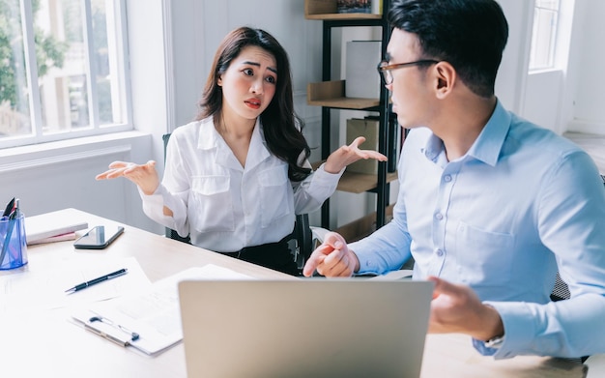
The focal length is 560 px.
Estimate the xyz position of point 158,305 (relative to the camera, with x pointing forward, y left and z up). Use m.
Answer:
(1.15, 0.30, -0.24)

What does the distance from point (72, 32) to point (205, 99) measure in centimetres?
92

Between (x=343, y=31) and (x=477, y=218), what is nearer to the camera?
(x=477, y=218)

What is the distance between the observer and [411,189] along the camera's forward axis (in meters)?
1.34

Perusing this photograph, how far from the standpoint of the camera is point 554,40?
653cm

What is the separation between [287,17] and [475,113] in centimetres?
203

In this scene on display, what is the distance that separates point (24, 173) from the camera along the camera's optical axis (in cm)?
218

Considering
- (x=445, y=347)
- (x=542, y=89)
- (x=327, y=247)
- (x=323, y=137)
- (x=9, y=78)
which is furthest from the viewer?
(x=542, y=89)

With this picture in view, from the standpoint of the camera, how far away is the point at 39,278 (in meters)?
1.31

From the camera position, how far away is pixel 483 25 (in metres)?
1.09

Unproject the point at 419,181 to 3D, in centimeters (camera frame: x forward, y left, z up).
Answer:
(131, -27, 2)

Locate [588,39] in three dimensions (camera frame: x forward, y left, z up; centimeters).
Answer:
(710, -361, 190)

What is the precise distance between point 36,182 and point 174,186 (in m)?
0.74

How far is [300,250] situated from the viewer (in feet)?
6.50

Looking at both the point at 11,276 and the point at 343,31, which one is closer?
the point at 11,276

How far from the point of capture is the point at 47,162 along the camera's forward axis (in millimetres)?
2238

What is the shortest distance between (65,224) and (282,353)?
3.51 ft

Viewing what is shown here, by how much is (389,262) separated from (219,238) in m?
0.66

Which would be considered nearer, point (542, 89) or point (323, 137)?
point (323, 137)

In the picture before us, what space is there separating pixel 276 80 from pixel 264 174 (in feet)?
1.06

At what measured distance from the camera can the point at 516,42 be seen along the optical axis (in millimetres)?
4926

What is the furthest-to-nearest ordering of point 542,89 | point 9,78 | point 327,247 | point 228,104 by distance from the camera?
point 542,89 > point 9,78 > point 228,104 > point 327,247

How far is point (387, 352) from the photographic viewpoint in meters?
0.74
